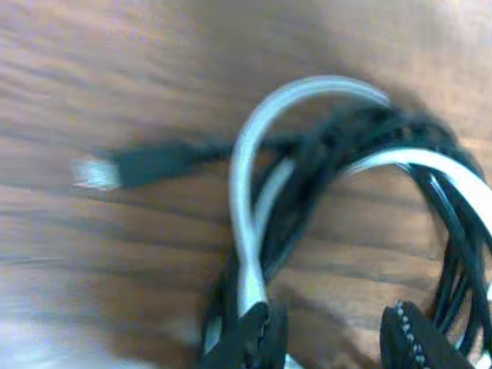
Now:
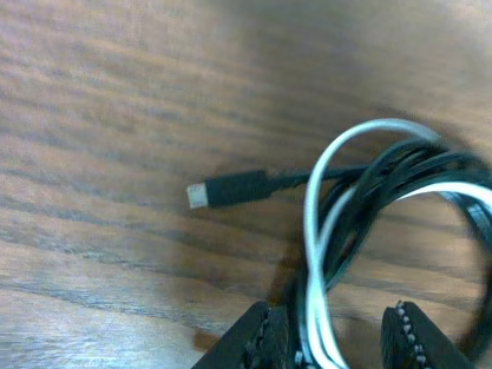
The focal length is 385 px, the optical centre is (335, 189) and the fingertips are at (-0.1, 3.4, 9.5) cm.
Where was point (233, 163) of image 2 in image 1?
[146, 132]
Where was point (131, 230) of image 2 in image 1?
[21, 219]
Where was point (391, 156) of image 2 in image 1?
[335, 122]
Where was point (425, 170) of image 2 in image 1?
[376, 139]
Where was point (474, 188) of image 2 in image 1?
[433, 158]
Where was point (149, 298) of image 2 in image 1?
[50, 300]
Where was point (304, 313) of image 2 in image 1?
[238, 305]
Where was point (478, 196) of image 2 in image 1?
[437, 167]
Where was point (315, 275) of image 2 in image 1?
[250, 265]
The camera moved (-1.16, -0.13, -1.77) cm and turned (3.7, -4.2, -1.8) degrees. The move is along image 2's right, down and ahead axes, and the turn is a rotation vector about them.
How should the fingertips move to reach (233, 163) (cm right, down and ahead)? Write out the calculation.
Match in image 1: (146, 132)
Lens distortion: small
Corrected for the turn = (146, 132) rotated by (-3.7, 4.2, 1.8) degrees = (183, 153)
Shift in x = 183 - 233 = -50 px
Pixels from centre = 183 - 335 = -152 px
Depth = (focal length * move right - pixels from centre * move ahead) / shift = (385 * (-1.16) - (-152) * (-1.77)) / (-50) = (-446.6 - 269.04) / (-50) = -715.64 / (-50) = 14.3 cm
Right of the camera = (x - centre x) * depth / focal length = (233 - 335) * 14.3 / 385 = -3.8 cm
Down from the camera = (y - centre y) * depth / focal length = (163 - 189) * 14.3 / 385 = -1.0 cm
Offset = (right, down, depth) - fingertips = (-3.8, -1.0, 14.3) - (-0.1, 3.4, 9.5) = (-3.7, -4.4, 4.8) cm
Between the fingers? no
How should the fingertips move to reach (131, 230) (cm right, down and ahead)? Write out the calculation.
Match in image 1: (21, 219)
Lens distortion: small
Corrected for the turn = (21, 219) rotated by (-3.7, 4.2, 1.8) degrees = (63, 233)
Shift in x = 63 - 131 = -68 px
Pixels from centre = 63 - 335 = -272 px
Depth = (focal length * move right - pixels from centre * move ahead) / shift = (385 * (-1.16) - (-272) * (-1.77)) / (-68) = (-446.6 - 481.44) / (-68) = -928.04 / (-68) = 13.6 cm
Right of the camera = (x - centre x) * depth / focal length = (131 - 335) * 13.6 / 385 = -7.2 cm
Down from the camera = (y - centre y) * depth / focal length = (230 - 189) * 13.6 / 385 = 1.4 cm
Offset = (right, down, depth) - fingertips = (-7.2, 1.4, 13.6) - (-0.1, 3.4, 9.5) = (-7.1, -2.0, 4.1) cm
Between the fingers? no
